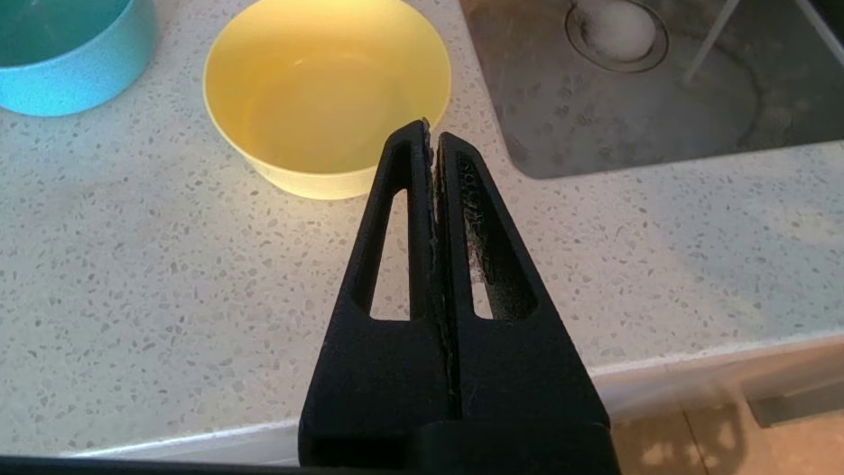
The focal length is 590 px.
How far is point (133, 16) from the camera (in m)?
0.31
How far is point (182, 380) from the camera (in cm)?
25.7
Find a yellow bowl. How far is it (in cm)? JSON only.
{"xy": [326, 86], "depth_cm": 33.4}
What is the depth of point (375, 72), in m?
0.34
